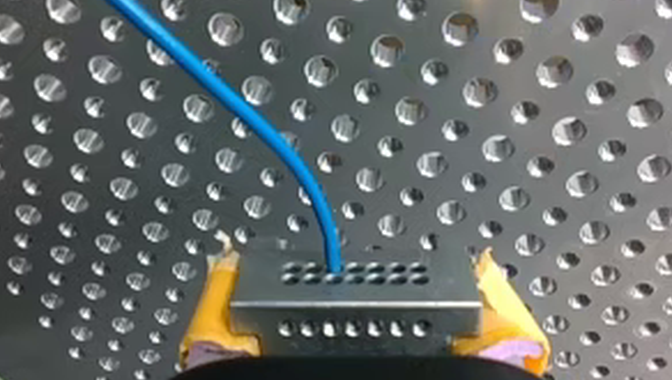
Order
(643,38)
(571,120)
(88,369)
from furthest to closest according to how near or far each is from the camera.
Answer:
(88,369)
(571,120)
(643,38)

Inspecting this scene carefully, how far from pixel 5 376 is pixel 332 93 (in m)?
0.215

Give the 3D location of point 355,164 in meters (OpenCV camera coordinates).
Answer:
(0.006, -0.008, 0.214)

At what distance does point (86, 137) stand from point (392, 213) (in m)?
0.101

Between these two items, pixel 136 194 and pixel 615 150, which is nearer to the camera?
pixel 615 150

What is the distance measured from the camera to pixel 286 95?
7.92 inches

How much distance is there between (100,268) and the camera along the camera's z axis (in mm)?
261

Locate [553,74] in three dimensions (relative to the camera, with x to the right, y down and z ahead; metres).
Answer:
(0.060, -0.032, 0.190)

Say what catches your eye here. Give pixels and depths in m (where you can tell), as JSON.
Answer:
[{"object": "thin blue cable", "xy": [176, 58]}, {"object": "perforated desk", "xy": [599, 120], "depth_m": 0.194}]

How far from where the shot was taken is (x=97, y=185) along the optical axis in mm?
232

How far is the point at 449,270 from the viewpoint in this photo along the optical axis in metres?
0.126

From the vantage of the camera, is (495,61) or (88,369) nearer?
(495,61)

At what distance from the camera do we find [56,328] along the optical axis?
28.5cm

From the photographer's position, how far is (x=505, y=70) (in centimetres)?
18.8

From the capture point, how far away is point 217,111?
20.8 cm

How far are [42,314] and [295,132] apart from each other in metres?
0.143

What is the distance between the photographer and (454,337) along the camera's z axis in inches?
4.71

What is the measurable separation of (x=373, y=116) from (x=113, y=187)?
93mm
